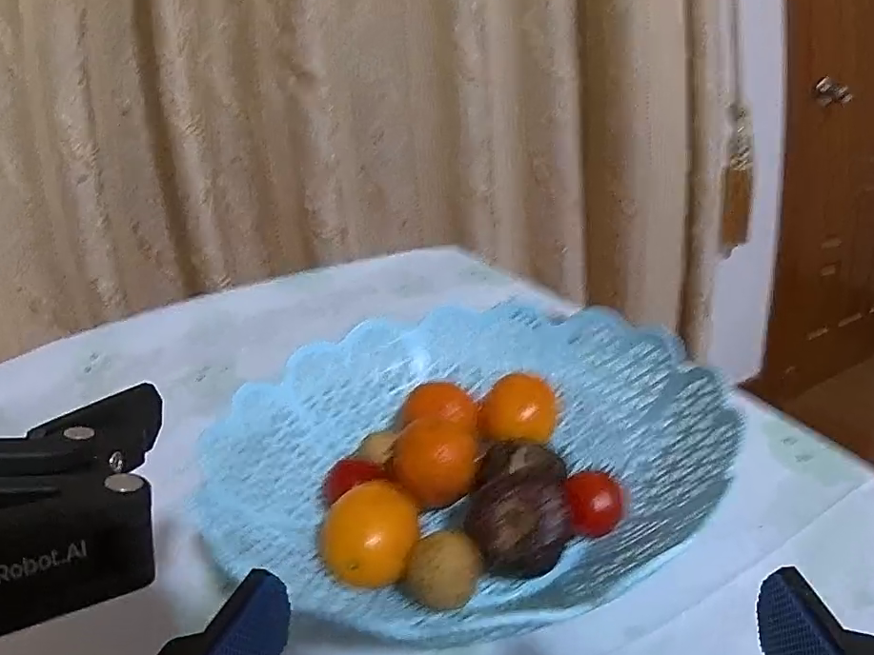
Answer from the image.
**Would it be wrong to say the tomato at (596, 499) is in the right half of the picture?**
no

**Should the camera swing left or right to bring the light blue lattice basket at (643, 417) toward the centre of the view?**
right

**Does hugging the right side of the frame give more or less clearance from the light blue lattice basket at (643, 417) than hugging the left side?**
less

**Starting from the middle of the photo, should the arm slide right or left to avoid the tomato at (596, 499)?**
left

